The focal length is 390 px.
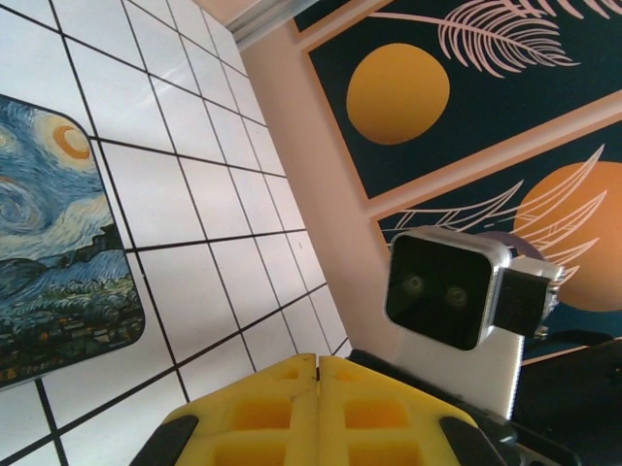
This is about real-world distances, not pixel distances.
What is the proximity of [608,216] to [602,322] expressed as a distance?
0.17 m

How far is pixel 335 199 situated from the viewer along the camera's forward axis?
724mm

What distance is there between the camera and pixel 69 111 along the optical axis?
30.5 cm

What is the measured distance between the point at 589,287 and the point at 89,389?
68.4 centimetres

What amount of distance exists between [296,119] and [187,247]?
0.45 metres

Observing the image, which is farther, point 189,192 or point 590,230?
point 590,230

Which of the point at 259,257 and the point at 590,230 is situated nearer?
the point at 259,257

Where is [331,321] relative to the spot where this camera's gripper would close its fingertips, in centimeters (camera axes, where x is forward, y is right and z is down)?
(53.8, 3.6, 10.8)

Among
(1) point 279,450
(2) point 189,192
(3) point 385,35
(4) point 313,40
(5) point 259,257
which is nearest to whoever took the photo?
(1) point 279,450

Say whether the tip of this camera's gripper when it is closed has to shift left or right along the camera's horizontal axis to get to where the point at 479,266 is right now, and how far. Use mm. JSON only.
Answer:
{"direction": "right", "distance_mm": 59}

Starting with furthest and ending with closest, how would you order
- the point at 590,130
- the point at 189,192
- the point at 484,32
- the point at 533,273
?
the point at 484,32 → the point at 590,130 → the point at 189,192 → the point at 533,273

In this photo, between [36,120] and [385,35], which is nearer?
[36,120]

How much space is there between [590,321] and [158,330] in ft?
2.11

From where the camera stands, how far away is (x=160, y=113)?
416 mm

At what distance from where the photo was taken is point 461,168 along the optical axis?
0.65 meters

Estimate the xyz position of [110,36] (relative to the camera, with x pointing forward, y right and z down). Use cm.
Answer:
(38.7, -20.2, -20.2)

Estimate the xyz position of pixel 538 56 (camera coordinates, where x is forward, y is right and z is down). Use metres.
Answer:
(0.606, 0.366, -0.284)

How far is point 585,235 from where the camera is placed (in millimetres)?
598

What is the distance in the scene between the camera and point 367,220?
0.71m

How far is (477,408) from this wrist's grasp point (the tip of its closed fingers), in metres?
0.09

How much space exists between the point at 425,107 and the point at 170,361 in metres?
0.58

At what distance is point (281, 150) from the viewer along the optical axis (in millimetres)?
734

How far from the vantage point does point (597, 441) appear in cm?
17.5

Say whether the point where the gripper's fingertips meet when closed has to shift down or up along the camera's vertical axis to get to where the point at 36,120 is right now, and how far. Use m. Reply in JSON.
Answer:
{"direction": "up", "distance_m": 0.090}

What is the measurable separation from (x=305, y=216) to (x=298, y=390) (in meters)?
0.66

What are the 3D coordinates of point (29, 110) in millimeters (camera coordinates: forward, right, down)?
(186, -137, -61)

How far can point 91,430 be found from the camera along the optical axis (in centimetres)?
22.9
